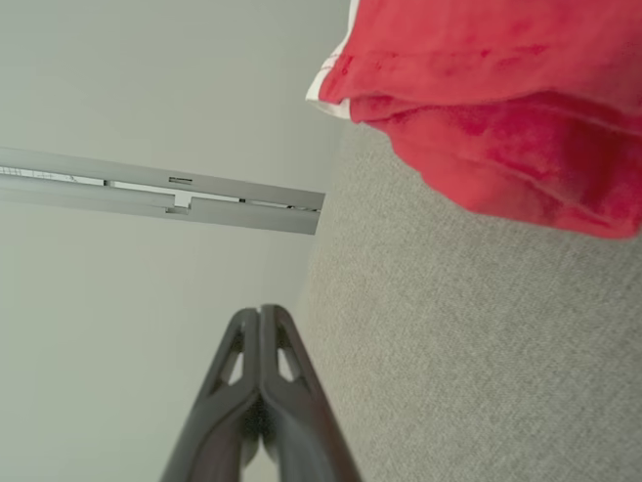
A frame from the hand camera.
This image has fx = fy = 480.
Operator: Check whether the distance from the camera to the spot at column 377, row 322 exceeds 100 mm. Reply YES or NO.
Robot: YES
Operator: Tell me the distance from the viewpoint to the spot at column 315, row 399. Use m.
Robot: 0.077 m.
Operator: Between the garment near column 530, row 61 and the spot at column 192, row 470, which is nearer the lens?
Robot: The spot at column 192, row 470, it seems.
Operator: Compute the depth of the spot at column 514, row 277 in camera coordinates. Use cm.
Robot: I'd estimate 19.5 cm.
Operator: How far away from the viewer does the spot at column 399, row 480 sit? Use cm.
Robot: Roughly 24.1 cm.
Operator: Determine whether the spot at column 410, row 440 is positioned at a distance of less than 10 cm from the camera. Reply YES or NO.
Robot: NO
